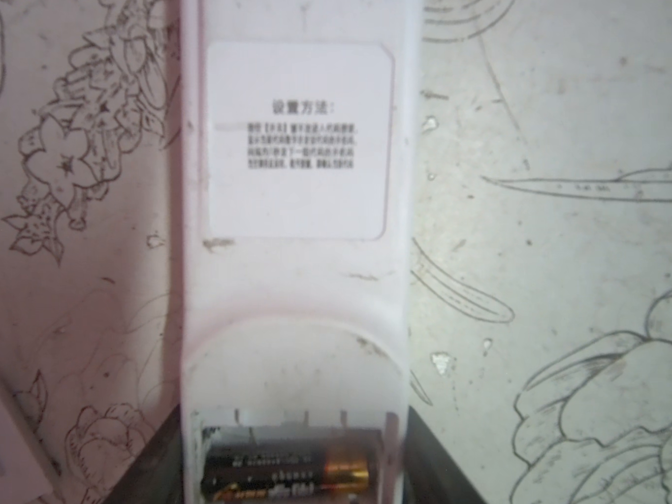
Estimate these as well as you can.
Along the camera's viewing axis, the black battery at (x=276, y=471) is 8.4 cm out.
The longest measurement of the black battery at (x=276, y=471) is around 4.3 cm.
